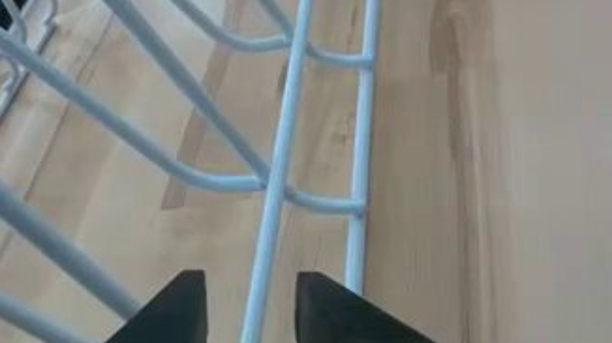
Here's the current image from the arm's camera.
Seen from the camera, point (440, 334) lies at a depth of 0.173 m.
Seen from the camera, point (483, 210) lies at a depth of 0.194 m.
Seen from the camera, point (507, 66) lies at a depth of 0.227 m.
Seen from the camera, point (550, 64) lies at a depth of 0.220 m.
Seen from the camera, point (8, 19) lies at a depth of 0.475 m.
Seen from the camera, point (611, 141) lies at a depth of 0.193 m.
